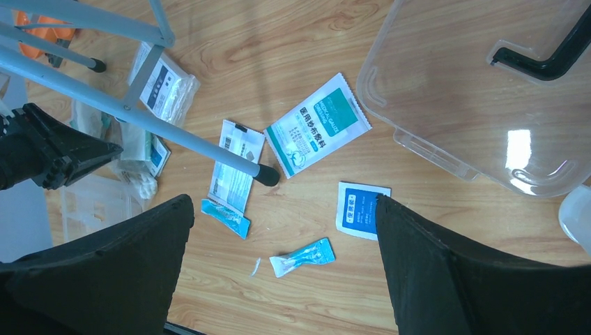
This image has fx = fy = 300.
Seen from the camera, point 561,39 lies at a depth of 19.8 centimeters.
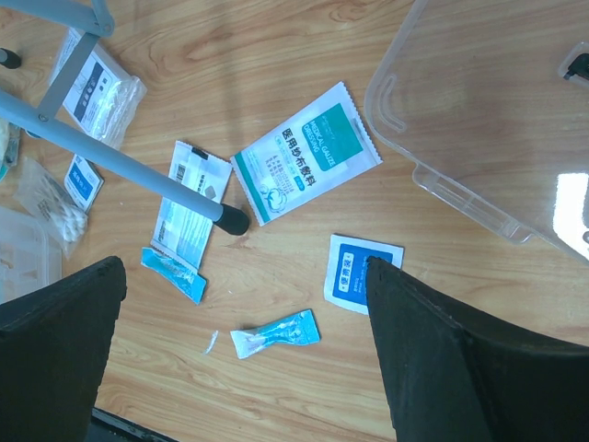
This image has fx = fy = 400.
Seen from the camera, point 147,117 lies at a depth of 34.4 centimeters.
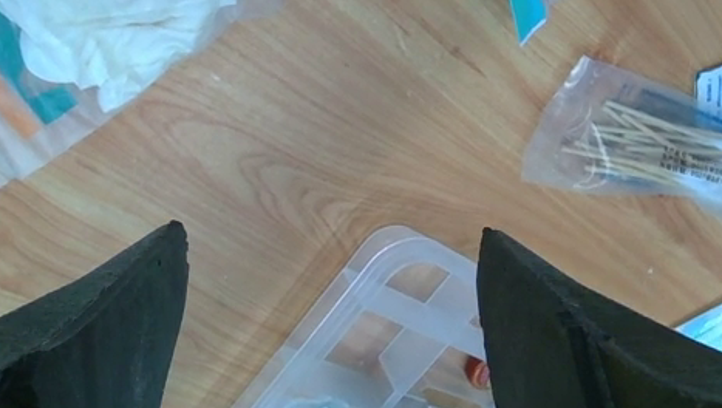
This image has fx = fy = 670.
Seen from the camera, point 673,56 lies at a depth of 29.7 centimeters.
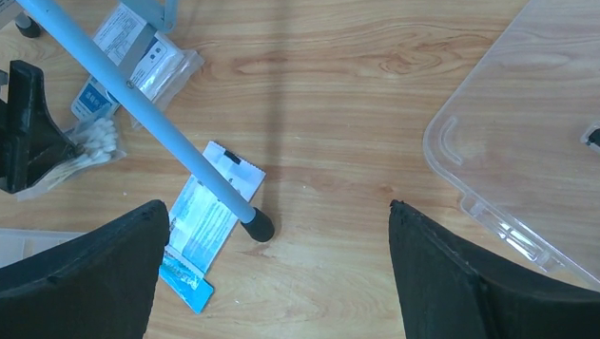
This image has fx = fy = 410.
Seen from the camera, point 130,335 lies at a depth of 11.5 centimeters.
